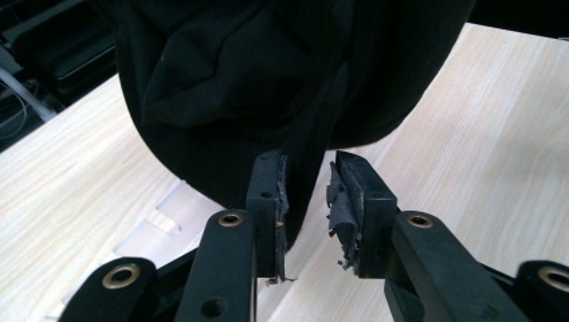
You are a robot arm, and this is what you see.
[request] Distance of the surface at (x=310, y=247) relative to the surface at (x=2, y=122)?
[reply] The distance is about 188.4 cm.
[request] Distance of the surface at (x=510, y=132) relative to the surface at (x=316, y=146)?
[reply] The distance is about 29.3 cm.
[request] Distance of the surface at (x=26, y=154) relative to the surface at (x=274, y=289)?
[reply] The distance is about 37.0 cm.
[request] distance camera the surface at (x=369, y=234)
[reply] Estimated at 7.6 cm.
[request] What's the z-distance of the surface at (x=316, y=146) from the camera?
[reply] Depth: 9.4 cm.
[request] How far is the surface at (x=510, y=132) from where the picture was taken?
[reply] Roughly 29.0 cm.
